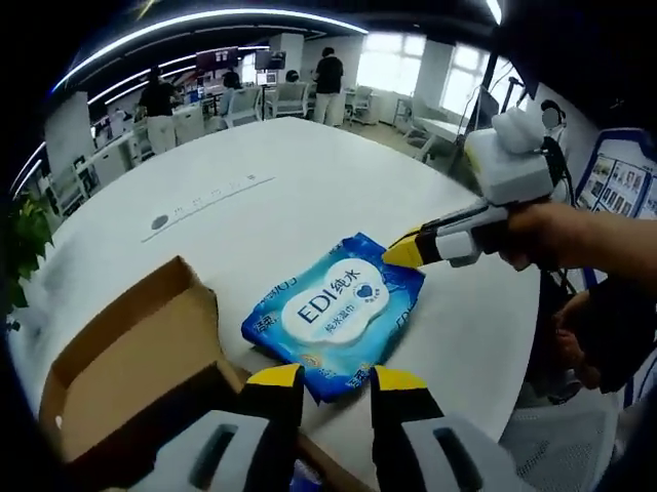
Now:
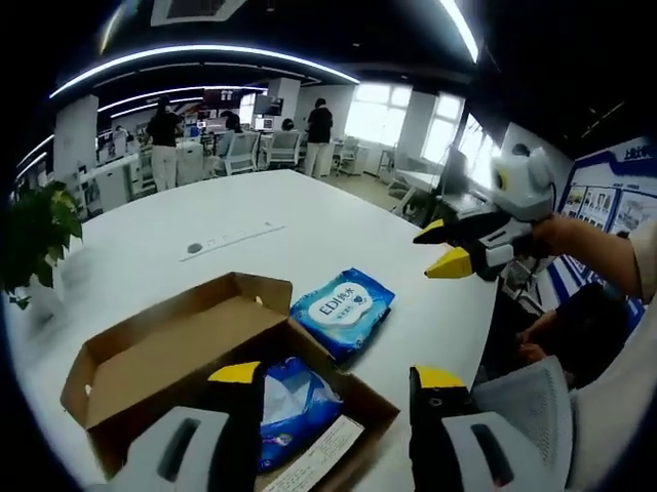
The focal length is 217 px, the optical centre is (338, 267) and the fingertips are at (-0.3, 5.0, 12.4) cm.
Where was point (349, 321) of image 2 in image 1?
[347, 336]
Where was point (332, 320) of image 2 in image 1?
[317, 334]
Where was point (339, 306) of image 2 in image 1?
[331, 307]
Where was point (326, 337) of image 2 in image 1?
[309, 366]
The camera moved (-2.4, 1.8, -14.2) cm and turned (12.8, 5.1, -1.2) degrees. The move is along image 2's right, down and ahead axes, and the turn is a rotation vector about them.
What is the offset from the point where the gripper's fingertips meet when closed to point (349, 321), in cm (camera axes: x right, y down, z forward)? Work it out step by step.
In image 1: (347, 336)
Lens distortion: small
With the camera's turn undone = (347, 336) rotated by (-12.8, -5.1, 1.2) degrees = (325, 395)
Shift in y = 395 − 321 = 74 px
Pixels from centre = 395 − 267 = 128 px
Depth = (focal length × move down − pixels from centre × move ahead) ÷ shift = (217 × 1.8 − 128 × (-14.2)) ÷ 74 = (390.6 − (-1817.6)) ÷ 74 = 2208.2 ÷ 74 = 29.8 cm
Right of the camera ≈ 1.5 cm
Down from the camera ≈ 7.6 cm
From the fingertips = (right, down, depth) − fingertips = (1.5, 7.6, 29.8) − (-0.3, 5.0, 12.4) = (1.8, 2.6, 17.4) cm
Between the fingers? no
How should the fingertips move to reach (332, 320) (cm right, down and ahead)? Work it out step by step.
In image 1: (317, 334)
Lens distortion: small
With the camera's turn undone = (317, 334) rotated by (-12.8, -5.1, 1.2) degrees = (292, 393)
Shift in y = 393 − 320 = 73 px
Pixels from centre = 393 − 267 = 126 px
Depth = (focal length × move down − pixels from centre × move ahead) ÷ shift = (217 × 1.8 − 126 × (-14.2)) ÷ 73 = (390.6 − (-1789.2)) ÷ 73 = 2179.8 ÷ 73 = 29.9 cm
Right of the camera = (x − centre x) × depth ÷ focal length = (332 − 338) × 29.9 ÷ 217 = -0.8 cm
Down from the camera = (y − centre y) × depth ÷ focal length = (320 − 267) × 29.9 ÷ 217 = 7.3 cm
From the fingertips = (right, down, depth) − fingertips = (-0.8, 7.3, 29.9) − (-0.3, 5.0, 12.4) = (-0.5, 2.3, 17.5) cm
Between the fingers? no
